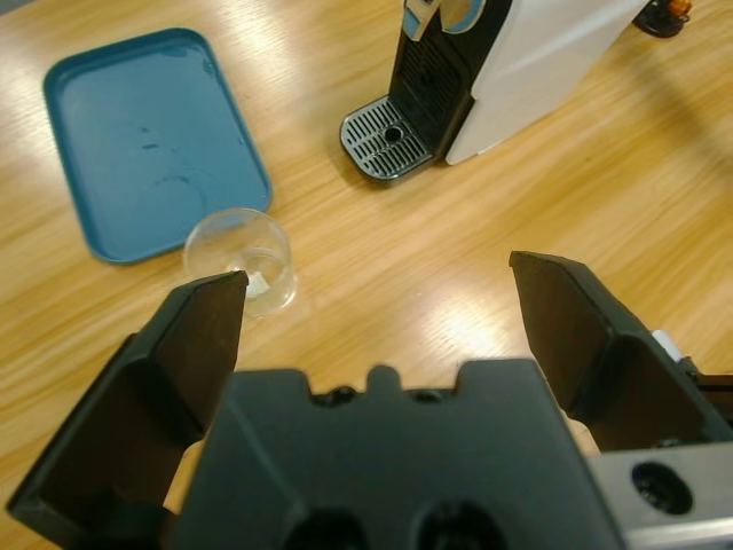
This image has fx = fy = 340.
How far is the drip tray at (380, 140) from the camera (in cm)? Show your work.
True size ≈ 8.2 cm
Opposite edges: (357, 110), (404, 173)
Size in pixels = √((404 − 357)² + (173 − 110)²) = 79 px
Distance from the camera = focal length × true size ÷ size in pixels = 340 × 8.2 ÷ 79 = 35.3 cm
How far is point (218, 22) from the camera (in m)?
0.38
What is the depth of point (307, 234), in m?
0.34
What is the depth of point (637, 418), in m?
0.07
